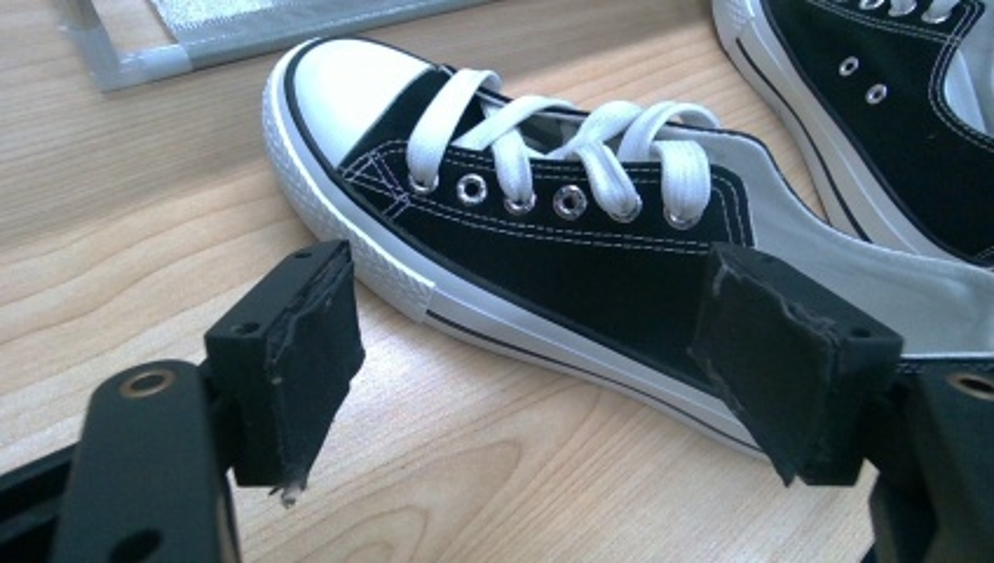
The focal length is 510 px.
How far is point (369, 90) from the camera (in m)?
0.174
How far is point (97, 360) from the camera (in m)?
0.154
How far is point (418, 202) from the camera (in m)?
0.162
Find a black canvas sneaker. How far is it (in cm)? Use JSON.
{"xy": [533, 214], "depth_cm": 15.4}
